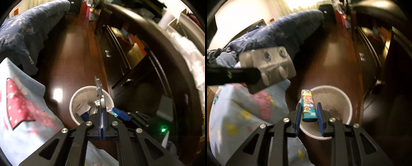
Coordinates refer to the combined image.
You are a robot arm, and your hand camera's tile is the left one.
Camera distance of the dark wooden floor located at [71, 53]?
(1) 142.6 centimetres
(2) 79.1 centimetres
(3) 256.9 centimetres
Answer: (2) 79.1 centimetres
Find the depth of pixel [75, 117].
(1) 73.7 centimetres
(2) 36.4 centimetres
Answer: (2) 36.4 centimetres
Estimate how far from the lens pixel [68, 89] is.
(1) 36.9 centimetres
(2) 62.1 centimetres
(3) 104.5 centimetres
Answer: (2) 62.1 centimetres
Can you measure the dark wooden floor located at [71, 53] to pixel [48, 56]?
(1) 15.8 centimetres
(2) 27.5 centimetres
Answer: (2) 27.5 centimetres
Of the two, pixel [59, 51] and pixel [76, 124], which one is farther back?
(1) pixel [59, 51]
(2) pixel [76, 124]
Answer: (1) pixel [59, 51]
